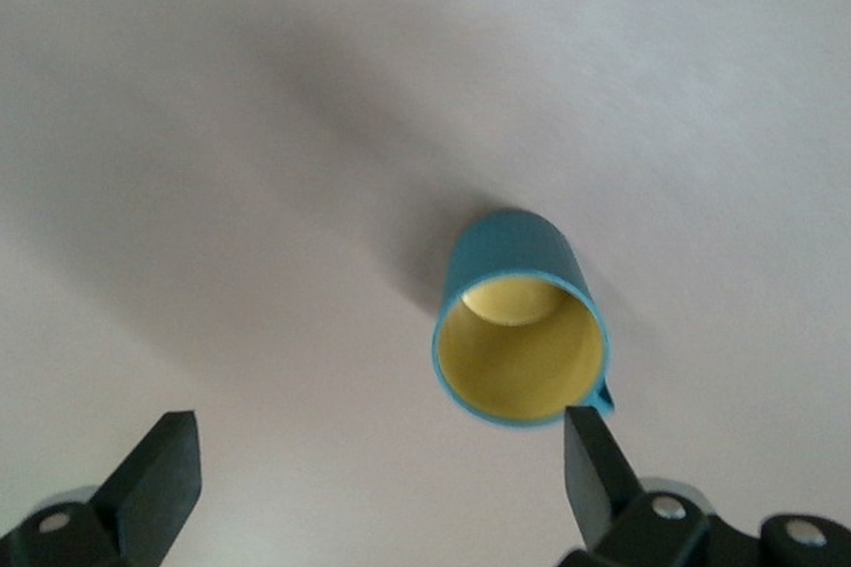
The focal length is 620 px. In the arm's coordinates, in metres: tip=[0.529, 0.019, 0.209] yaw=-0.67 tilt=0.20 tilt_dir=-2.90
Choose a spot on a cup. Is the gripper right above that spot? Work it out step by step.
Cup: at (521, 331)
Where the gripper would land: (443, 197)
Error right in the image ≈ 0.046 m
Error up in the image ≈ -0.076 m
Image right, in the arm's axes = (cos(yaw), sin(yaw)) = (cos(-0.67), sin(-0.67)) = (0.784, -0.621)
Image up, in the arm's axes = (-sin(yaw), cos(yaw)) = (0.621, 0.784)
Move = error right × image right + error up × image up = 0.046 × (0.784, -0.621) + (-0.076) × (0.621, 0.784) = (-0.011, -0.088) m
New position = tip + move = (0.529, 0.019) + (-0.011, -0.088) = (0.518, -0.069) m
Length of the move = √((-0.011)² + (-0.088)²) = 0.089 m
Lined up (within 0.02 m)? 0.089 ≥ 0.02, so no
